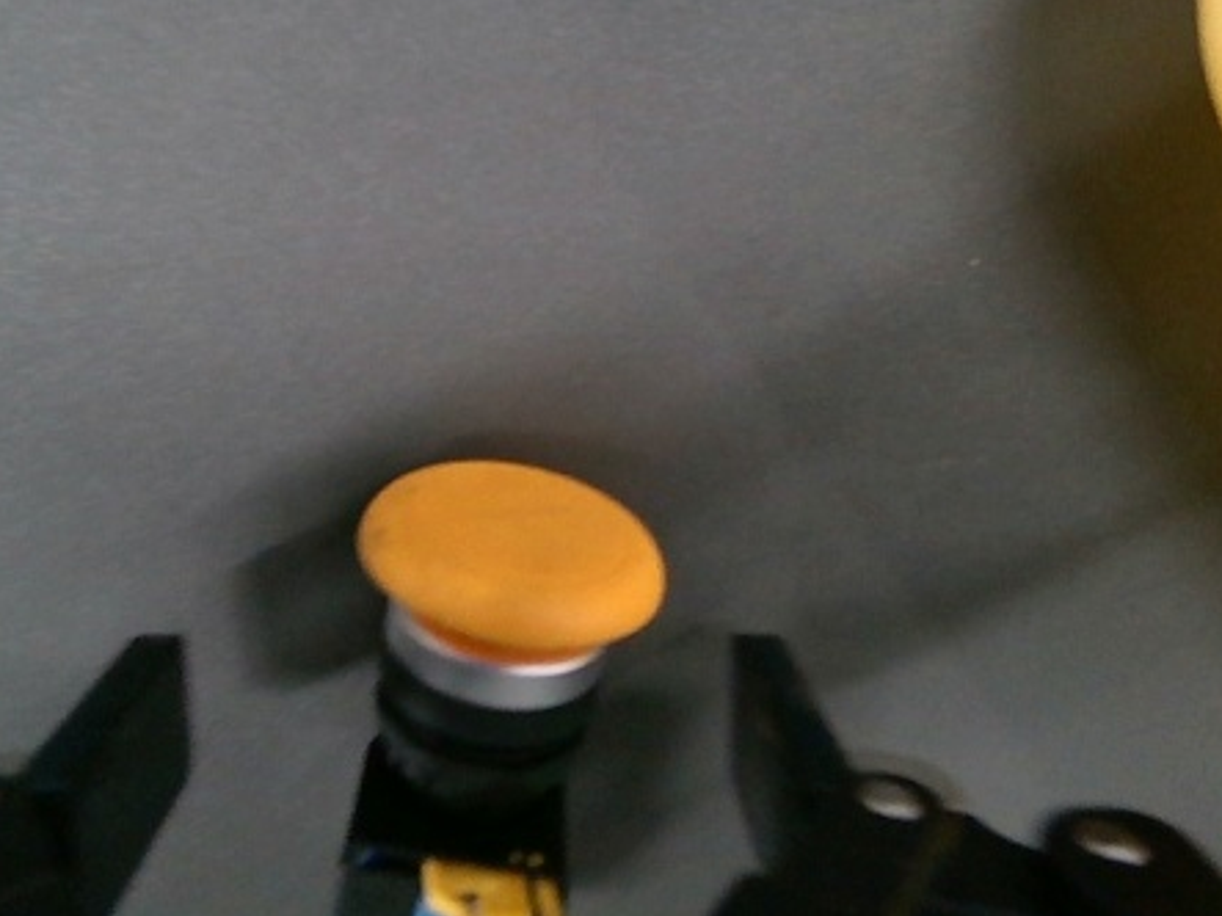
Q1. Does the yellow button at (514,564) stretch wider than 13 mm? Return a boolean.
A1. True

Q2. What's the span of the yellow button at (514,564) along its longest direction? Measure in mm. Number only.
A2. 40

